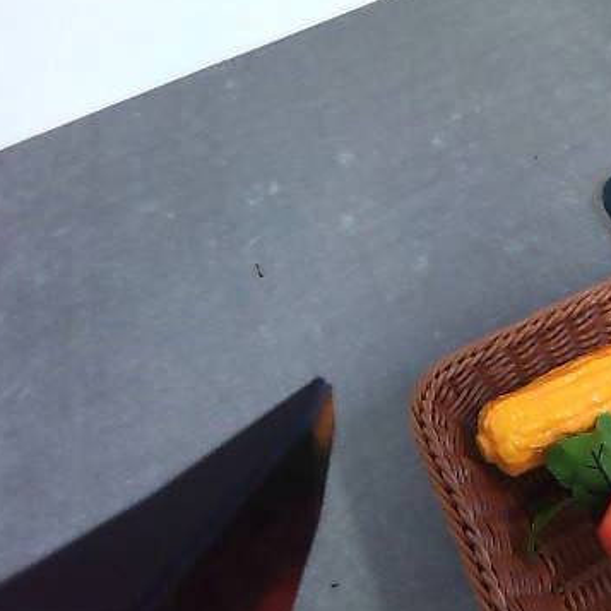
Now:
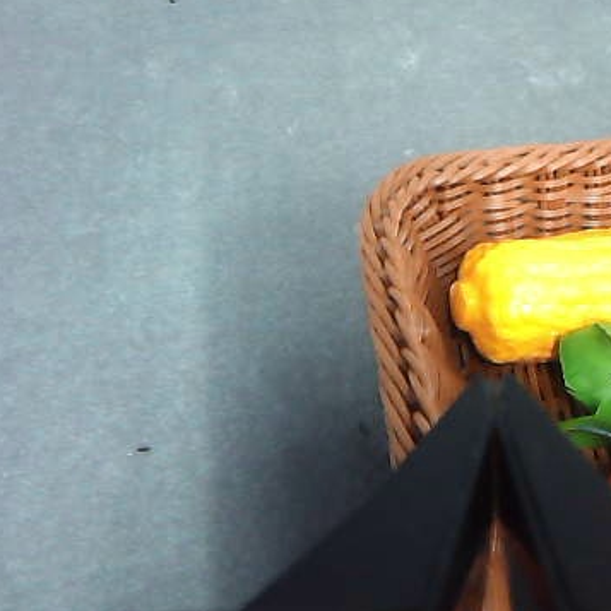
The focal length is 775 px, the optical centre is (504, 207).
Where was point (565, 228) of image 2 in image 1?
[541, 369]
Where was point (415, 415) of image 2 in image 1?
[467, 532]
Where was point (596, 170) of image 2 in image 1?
[547, 329]
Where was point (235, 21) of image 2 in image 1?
[303, 276]
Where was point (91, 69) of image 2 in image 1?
[228, 345]
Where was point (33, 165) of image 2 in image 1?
[216, 424]
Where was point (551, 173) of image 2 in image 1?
[519, 342]
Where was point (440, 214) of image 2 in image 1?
[457, 392]
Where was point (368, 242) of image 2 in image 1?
[417, 432]
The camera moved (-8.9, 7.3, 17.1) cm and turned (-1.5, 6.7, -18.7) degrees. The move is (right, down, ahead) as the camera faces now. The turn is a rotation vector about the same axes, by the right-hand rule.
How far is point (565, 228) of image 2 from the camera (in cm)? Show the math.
Same point in image 1: (541, 369)
Lens distortion: small
With the camera's turn undone = (541, 369) rotated by (1.5, -6.7, 18.7) degrees = (401, 338)
Parallax in x = 401 - 565 = -164 px
Pixels from centre = 401 - 504 = -103 px
Depth = (focal length × move right - pixels from centre × move ahead) / parallax = (775 × (-8.9) - (-103) × 17.1) / (-164) = (-6897.5 - (-1761.3)) / (-164) = -5136.2 / (-164) = 31.3 cm
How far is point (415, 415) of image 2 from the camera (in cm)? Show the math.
Same point in image 1: (467, 532)
Lens distortion: small
With the camera's turn undone = (467, 532) rotated by (1.5, -6.7, 18.7) degrees = (277, 471)
Parallax in x = 277 - 415 = -138 px
Pixels from centre = 277 - 504 = -227 px
Depth = (focal length × move right - pixels from centre × move ahead) / parallax = (775 × (-8.9) - (-227) × 17.1) / (-138) = (-6897.5 - (-3881.7)) / (-138) = -3015.8 / (-138) = 21.9 cm
